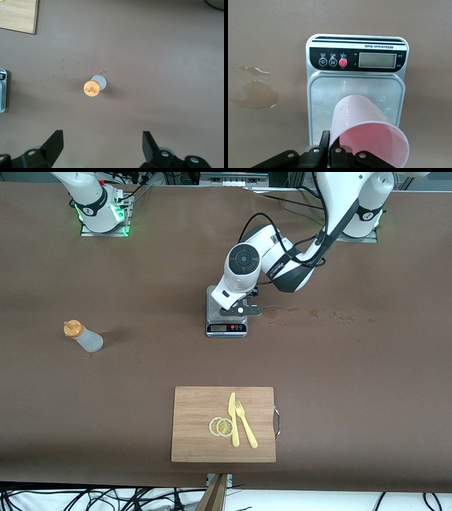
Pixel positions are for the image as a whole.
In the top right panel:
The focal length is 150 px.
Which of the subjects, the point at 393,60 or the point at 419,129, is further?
the point at 419,129

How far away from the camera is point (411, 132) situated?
0.281 metres

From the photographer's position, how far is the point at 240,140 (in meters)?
0.278

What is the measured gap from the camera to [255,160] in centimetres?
29.4

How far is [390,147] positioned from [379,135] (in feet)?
0.074

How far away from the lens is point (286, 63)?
0.233 meters

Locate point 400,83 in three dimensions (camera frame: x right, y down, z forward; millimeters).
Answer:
(89, -1, 213)

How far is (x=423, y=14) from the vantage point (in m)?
0.214

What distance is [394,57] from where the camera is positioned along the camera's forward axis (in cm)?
21.4

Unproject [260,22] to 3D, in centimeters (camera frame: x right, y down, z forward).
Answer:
(-11.7, -9.1, 21.3)

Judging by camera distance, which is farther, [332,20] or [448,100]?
[448,100]

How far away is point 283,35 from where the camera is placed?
219 millimetres

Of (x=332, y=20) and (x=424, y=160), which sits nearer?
(x=332, y=20)

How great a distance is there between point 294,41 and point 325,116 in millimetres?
124

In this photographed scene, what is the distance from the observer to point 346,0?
0.206 m

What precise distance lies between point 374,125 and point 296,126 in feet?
0.492

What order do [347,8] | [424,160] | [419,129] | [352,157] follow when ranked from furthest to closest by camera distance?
[424,160], [419,129], [347,8], [352,157]

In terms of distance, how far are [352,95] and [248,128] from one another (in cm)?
20.8

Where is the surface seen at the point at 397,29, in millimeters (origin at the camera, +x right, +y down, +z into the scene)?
(88, -83, 220)

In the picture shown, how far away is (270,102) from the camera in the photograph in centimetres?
25.4

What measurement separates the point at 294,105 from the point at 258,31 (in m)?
0.131

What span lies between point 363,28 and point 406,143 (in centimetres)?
16.5

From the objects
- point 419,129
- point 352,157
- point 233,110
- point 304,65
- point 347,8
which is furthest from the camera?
point 419,129
